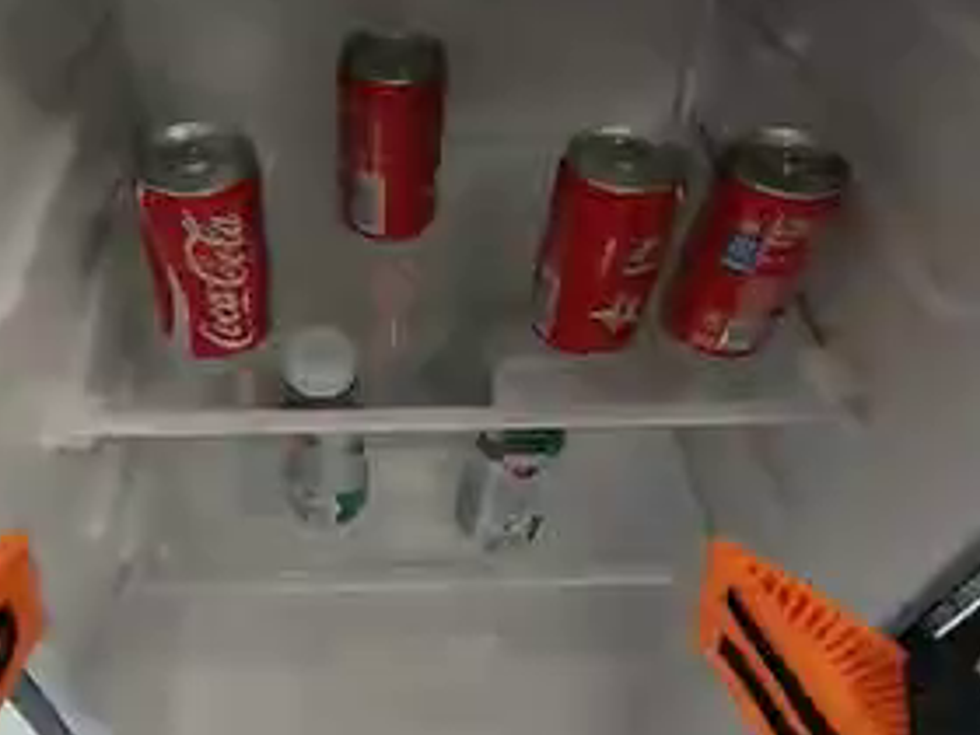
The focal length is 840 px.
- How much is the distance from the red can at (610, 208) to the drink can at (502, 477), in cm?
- It's about 18.7cm.
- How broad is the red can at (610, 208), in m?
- Just about 0.053m.
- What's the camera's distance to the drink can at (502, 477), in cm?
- The drink can at (502, 477) sits about 49.2cm away.
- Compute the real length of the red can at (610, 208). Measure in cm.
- About 10.5cm.
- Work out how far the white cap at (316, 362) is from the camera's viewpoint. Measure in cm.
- Its depth is about 47.2cm.
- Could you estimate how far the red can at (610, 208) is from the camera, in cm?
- Estimated at 36.1cm.
